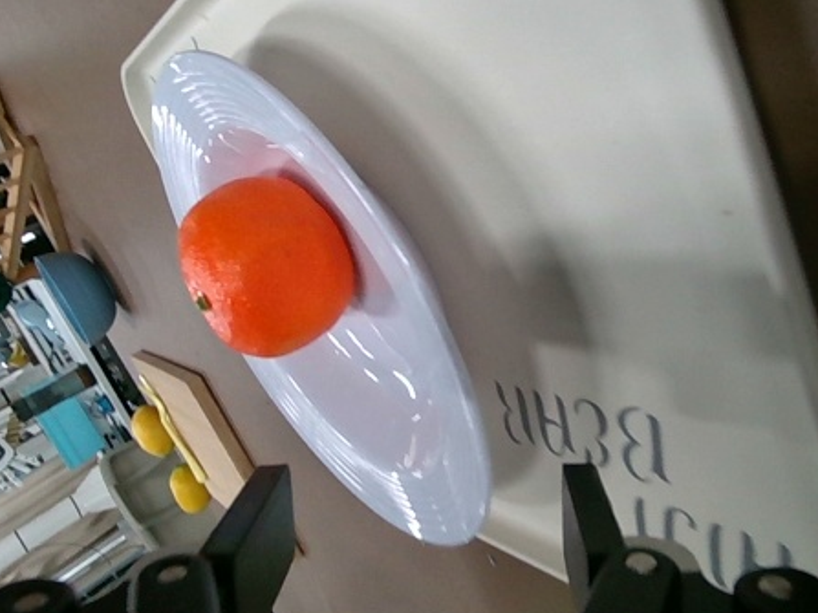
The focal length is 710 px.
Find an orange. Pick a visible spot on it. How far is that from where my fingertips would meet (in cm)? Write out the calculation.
Where the fingertips would meet: pixel (426, 491), depth ≈ 16.4 cm
Orange: pixel (268, 266), depth ≈ 27.0 cm
Forward = object depth - fingertip depth = 27.0 - 16.4 = 10.6 cm
Right of the fingertips ≈ -6.7 cm
Down from the fingertips ≈ -4.7 cm
Straight-line distance = √(forward² + right² + down²) = √(10.6² + (-6.7)² + (-4.7)²) = 13.4 cm
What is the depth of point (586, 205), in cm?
18.8
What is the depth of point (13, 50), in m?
0.68
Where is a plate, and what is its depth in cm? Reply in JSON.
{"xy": [377, 394], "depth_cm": 33.9}
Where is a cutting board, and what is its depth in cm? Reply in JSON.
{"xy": [194, 408], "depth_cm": 76.8}
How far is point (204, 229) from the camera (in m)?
0.27
